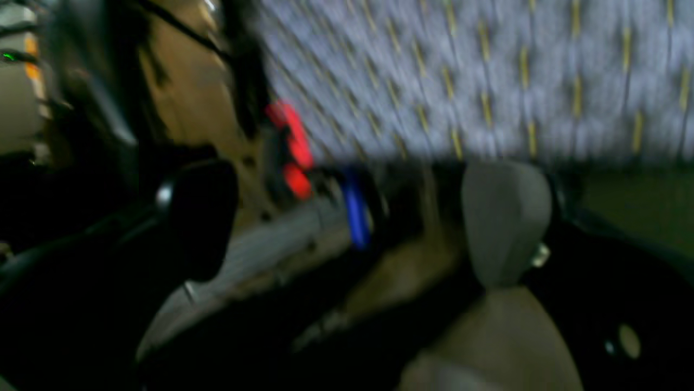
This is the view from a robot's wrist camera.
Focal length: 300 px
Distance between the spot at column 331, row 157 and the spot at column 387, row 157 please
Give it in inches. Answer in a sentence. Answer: The distance is about 2.5 inches.
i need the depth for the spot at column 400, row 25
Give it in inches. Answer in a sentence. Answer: The spot at column 400, row 25 sits about 7.5 inches away.
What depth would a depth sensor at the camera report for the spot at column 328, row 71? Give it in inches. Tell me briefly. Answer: Estimated at 9.5 inches.
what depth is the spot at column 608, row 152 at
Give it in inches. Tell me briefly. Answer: Close to 5.5 inches.
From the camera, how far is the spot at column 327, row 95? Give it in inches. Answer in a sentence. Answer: The camera is 9.8 inches from the spot at column 327, row 95.
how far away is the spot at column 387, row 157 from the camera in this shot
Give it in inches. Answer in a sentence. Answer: The spot at column 387, row 157 sits about 8.8 inches away.
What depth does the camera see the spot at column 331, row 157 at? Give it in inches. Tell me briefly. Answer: Roughly 10.5 inches.
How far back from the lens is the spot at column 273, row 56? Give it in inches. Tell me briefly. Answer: About 11.1 inches from the camera.
